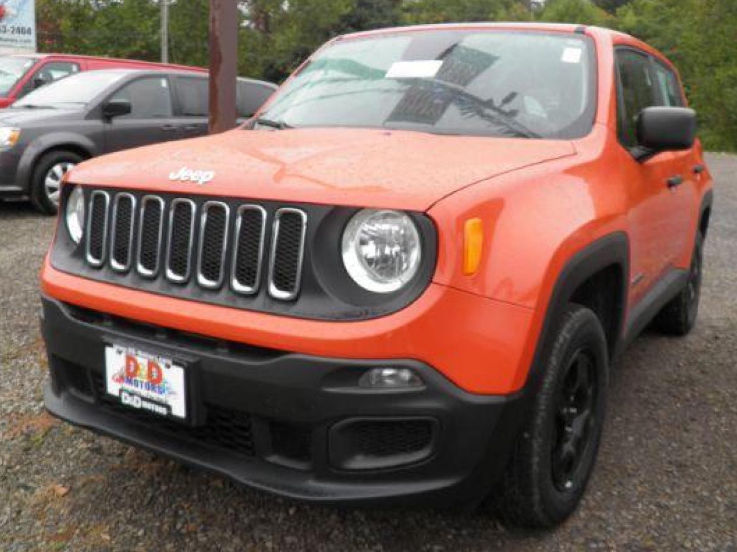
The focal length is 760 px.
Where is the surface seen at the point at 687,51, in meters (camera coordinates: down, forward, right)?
(-8.90, 29.64, 12.63)

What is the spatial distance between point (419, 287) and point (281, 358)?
390mm

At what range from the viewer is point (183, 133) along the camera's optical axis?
27.7 feet

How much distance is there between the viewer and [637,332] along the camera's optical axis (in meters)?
3.22

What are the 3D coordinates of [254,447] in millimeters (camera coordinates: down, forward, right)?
(469, 2095, -312)

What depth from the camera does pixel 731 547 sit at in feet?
7.81

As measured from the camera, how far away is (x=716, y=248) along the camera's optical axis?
24.9 feet

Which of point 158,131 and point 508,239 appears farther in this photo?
point 158,131

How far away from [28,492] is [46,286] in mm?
766

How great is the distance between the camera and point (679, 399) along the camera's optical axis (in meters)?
3.61

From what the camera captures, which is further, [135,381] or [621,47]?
[621,47]

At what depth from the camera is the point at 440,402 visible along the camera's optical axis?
1.90 metres

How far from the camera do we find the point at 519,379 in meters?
2.00

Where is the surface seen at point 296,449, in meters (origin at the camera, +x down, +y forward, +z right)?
(0.47, 2.07, -0.19)

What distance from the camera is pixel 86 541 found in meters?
2.40

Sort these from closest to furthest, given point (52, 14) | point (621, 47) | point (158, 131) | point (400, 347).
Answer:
1. point (400, 347)
2. point (621, 47)
3. point (158, 131)
4. point (52, 14)

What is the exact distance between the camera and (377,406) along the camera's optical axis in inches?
74.5

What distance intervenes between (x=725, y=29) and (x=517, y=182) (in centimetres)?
2906

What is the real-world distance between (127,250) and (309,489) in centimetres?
91

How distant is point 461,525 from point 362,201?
1182 mm

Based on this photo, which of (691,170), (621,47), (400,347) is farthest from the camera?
(691,170)

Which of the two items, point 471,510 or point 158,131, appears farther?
point 158,131

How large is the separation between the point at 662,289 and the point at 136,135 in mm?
6064
